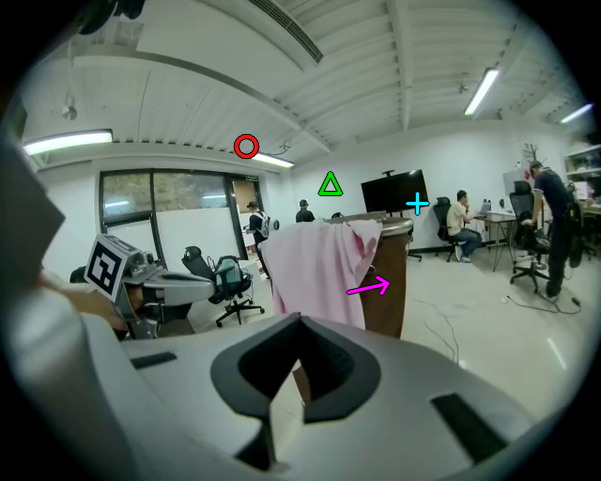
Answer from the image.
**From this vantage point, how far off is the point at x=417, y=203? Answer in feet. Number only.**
7.1

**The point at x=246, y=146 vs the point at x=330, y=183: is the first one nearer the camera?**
yes

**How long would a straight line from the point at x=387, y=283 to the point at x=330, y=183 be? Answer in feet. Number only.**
11.7

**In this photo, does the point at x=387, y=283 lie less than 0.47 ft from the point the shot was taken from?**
no

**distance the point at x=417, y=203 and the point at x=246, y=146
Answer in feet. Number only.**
11.8

